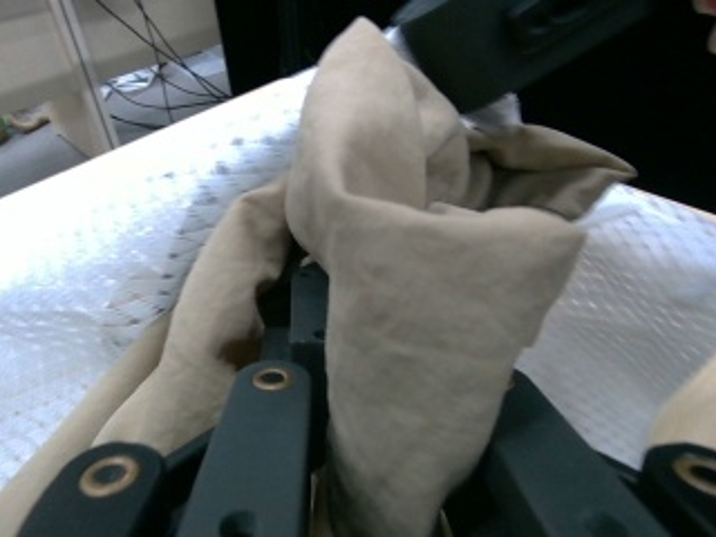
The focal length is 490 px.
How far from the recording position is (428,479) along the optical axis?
6.4 cm

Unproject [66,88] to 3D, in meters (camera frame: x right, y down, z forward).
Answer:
(-0.885, -0.547, 1.388)

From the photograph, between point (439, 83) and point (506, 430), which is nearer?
point (506, 430)

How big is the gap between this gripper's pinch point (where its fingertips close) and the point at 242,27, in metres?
1.440

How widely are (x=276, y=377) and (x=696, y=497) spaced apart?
54mm

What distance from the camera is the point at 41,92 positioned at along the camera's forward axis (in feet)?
4.394

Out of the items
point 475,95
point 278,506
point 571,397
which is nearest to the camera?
point 278,506

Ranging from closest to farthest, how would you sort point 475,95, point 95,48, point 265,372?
point 265,372 → point 475,95 → point 95,48

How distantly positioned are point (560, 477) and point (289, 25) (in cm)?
143.8

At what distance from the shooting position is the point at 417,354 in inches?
2.40

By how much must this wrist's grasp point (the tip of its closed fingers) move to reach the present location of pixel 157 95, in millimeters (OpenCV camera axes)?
(-795, -696, 1743)

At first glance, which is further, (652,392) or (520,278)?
(652,392)

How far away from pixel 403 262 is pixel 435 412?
0.064 ft

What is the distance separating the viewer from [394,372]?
63 millimetres

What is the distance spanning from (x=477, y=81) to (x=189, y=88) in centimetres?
202.6

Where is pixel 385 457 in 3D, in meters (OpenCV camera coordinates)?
(0.004, 0.025, 0.065)

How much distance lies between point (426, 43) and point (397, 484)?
3.06 inches

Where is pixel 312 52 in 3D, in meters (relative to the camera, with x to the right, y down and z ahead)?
(-0.130, -0.602, 1.345)

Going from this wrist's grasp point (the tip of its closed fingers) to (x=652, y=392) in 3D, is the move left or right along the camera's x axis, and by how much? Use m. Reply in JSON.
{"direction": "right", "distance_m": 0.165}

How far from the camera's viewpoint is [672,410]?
281mm

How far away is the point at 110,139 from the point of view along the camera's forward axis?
1561 mm

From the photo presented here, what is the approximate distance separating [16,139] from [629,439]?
234.2 cm

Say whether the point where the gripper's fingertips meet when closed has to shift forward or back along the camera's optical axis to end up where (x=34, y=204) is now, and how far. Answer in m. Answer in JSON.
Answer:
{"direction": "forward", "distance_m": 0.302}

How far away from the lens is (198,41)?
64.94 inches

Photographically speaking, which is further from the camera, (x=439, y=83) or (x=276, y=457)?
(x=439, y=83)

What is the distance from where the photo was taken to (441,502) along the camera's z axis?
0.216ft

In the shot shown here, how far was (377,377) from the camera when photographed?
0.064 metres
